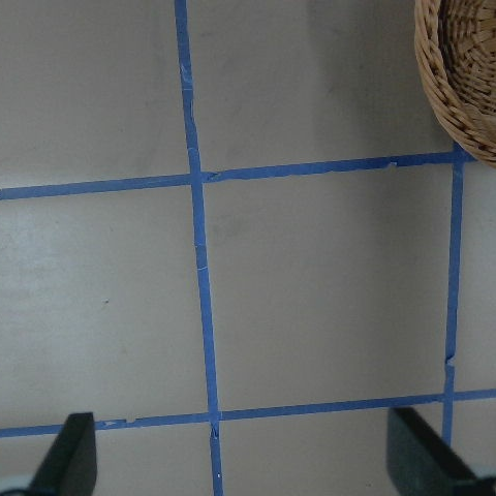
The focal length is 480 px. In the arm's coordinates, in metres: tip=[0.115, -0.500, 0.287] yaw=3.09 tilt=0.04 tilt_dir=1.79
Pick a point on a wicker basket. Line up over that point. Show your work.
Wicker basket: pixel (472, 43)
Spot straight below the gripper: (212, 262)
Gap right in the image: about 0.219 m
Gap up in the image: about 0.184 m
Image right, in the arm's axes = (cos(yaw), sin(yaw)) = (cos(3.09), sin(3.09)) = (-0.999, 0.052)
Image up, in the arm's axes = (-sin(yaw), cos(yaw)) = (-0.052, -0.999)
Move = gap right * image right + gap up * image up = 0.219 * (-0.999, 0.052) + 0.184 * (-0.052, -0.999) = (-0.228, -0.172) m
New position = tip + move = (0.115, -0.500) + (-0.228, -0.172) = (-0.113, -0.672) m
Length of the move = sqrt((-0.228)^2 + (-0.172)^2) = 0.286 m
Lined up before the move (within 0.02 m)? 0.286 >= 0.02, so no
